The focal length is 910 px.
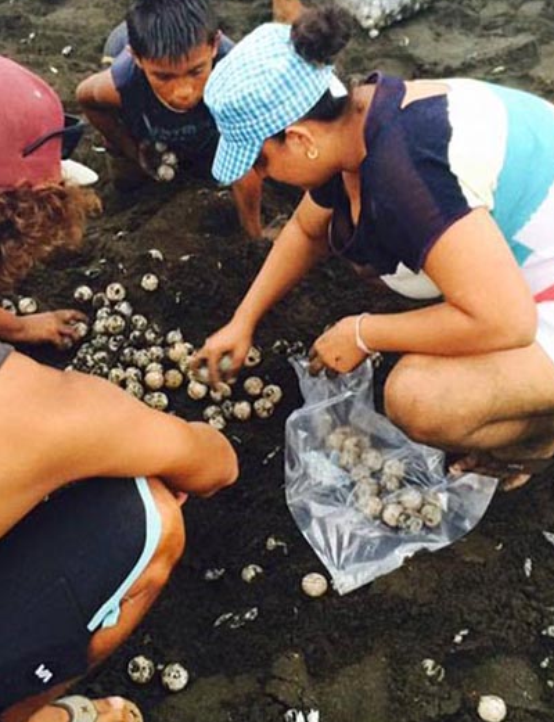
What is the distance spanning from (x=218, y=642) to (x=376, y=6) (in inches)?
120

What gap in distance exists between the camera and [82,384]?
1.53 metres

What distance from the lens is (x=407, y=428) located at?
222cm

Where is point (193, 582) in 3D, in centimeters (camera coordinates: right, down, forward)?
(-21, 56, 232)

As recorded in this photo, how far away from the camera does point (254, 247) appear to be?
10.4ft

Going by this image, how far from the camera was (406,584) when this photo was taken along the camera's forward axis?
225 cm

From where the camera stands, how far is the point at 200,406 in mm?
2776

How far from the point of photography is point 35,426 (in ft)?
4.68

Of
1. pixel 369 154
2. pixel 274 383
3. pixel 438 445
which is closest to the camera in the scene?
pixel 369 154

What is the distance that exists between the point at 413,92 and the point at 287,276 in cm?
72

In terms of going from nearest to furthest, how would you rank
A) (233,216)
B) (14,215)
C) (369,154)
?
(14,215) → (369,154) → (233,216)

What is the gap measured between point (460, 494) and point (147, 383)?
38.9 inches

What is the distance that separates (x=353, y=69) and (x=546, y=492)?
2.27 m

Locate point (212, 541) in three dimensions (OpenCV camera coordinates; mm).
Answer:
(-169, 469, 2405)

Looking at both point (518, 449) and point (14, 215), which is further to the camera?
point (518, 449)

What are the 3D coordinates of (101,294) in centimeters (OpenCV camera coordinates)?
(-59, -22, 306)

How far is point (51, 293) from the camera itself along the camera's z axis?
3.11 m

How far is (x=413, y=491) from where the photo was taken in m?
2.34

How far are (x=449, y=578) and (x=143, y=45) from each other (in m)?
1.71

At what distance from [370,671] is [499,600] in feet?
1.16

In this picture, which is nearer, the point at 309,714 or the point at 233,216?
the point at 309,714

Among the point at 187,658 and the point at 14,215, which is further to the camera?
the point at 187,658

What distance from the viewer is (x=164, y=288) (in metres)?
3.06
